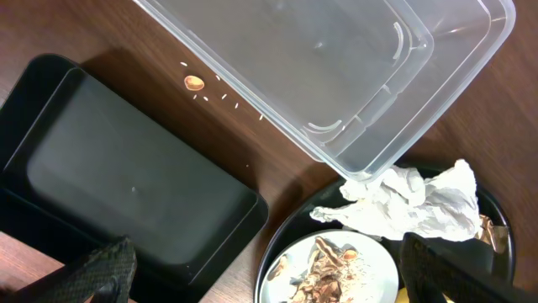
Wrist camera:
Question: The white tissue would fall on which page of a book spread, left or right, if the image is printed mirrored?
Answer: left

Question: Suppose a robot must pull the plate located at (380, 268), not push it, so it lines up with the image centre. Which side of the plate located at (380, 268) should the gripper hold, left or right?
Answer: left

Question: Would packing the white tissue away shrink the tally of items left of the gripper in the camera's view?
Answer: no

